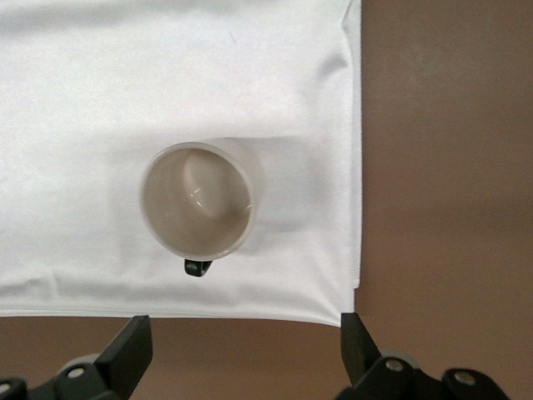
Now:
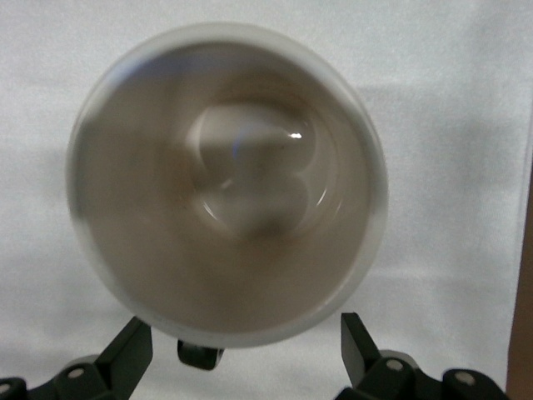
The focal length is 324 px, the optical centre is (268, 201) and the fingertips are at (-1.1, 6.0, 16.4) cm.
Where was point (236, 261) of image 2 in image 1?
[213, 228]
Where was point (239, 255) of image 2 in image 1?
[213, 224]
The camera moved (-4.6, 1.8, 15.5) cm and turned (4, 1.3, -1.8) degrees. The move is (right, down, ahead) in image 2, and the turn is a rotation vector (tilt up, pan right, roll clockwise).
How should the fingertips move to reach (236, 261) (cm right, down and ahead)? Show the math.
In image 1: (213, 228)
Lens distortion: small
Corrected for the turn = (213, 228) rotated by (-4, -1.3, 1.8) degrees = (204, 249)
Disparity in x = 204 - 236 = -32 px
Pixels from centre = 204 - 268 = -64 px
Depth = (focal length × move right - pixels from centre × move ahead) / disparity = (324 × (-4.6) - (-64) × 15.5) / (-32) = (-1490.4 - (-992)) / (-32) = -498.4 / (-32) = 15.6 cm
Right of the camera = (x - centre x) × depth / focal length = (236 - 268) × 15.6 / 324 = -1.5 cm
Down from the camera = (y - centre y) × depth / focal length = (261 - 201) × 15.6 / 324 = 2.9 cm
Offset = (right, down, depth) - fingertips = (-1.5, 2.9, 15.6) - (-1.1, 6.0, 16.4) = (-0.4, -3.1, -0.8) cm
Between the fingers? no
